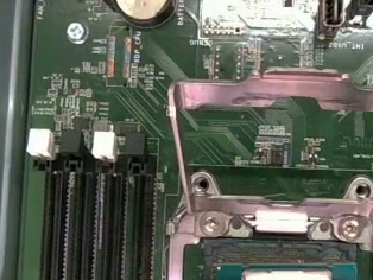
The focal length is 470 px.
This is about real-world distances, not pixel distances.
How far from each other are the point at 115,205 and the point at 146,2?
0.072 m

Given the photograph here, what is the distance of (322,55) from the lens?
0.164 metres

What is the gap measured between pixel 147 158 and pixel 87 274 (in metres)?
0.046

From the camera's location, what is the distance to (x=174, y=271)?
0.165m

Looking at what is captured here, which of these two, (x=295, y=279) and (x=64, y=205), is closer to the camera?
(x=295, y=279)

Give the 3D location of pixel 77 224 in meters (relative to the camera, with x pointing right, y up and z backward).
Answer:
(-0.037, -0.029, -0.170)

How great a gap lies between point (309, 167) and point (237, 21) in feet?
0.193

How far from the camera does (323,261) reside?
0.153 meters

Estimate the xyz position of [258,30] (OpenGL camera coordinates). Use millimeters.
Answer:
(26, 40, -168)

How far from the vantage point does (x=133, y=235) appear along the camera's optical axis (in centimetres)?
16.8

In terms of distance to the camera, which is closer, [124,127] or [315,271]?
[315,271]

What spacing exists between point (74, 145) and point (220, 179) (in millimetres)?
50

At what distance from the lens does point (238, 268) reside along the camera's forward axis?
0.151 m

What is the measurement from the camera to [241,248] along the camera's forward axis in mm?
158

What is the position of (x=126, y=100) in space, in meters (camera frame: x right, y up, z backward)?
(-0.021, 0.014, -0.173)

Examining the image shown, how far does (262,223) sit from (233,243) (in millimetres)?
12

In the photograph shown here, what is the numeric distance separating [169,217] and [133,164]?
2.4 cm

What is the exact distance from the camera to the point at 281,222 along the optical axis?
157 mm

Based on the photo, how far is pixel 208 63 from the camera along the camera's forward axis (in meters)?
0.170

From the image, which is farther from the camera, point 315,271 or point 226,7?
point 226,7

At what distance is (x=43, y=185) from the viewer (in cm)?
17.3
